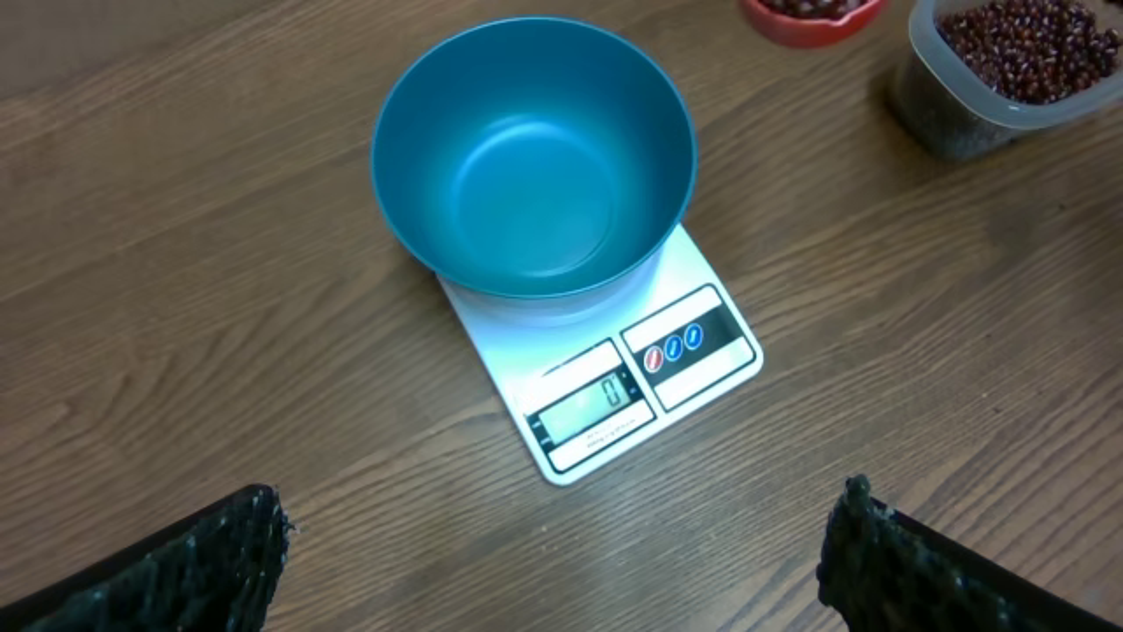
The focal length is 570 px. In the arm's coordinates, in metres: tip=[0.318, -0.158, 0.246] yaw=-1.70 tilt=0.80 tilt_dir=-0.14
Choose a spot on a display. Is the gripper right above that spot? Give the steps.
Display: pixel (588, 402)
Spot straight below the gripper: (558, 522)
Error right in the image ≈ 0.018 m
Error up in the image ≈ 0.066 m
Image right, in the arm's axes = (cos(yaw), sin(yaw)) = (cos(-1.70), sin(-1.70)) = (-0.129, -0.992)
Image up, in the arm's axes = (-sin(yaw), cos(yaw)) = (0.992, -0.129)
Move = error right × image right + error up × image up = 0.018 × (-0.129, -0.992) + 0.066 × (0.992, -0.129) = (0.063, -0.026) m
Goal = tip + move = (0.318, -0.158) + (0.063, -0.026) = (0.381, -0.184) m
Distance to move = √(0.063² + (-0.026)²) = 0.068 m
Lined up (within 0.02 m)? 0.068 ≥ 0.02, so no
